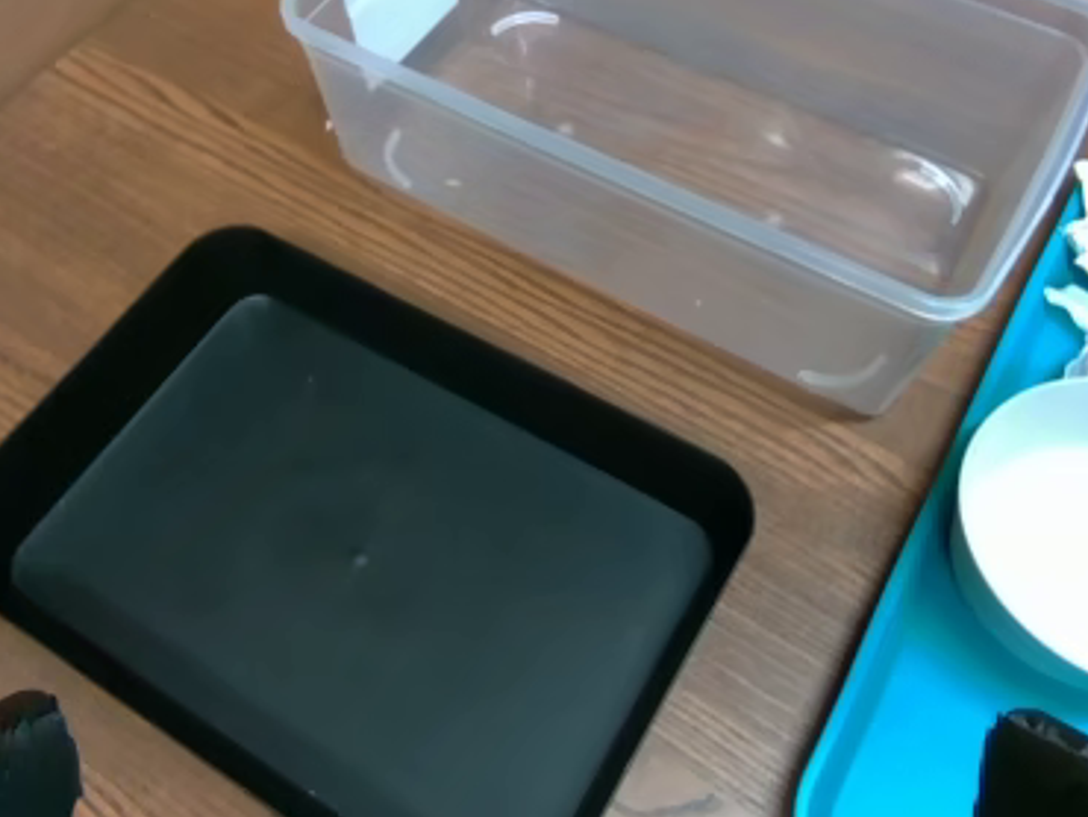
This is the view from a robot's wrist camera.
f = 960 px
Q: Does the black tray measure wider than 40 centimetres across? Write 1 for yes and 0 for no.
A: 0
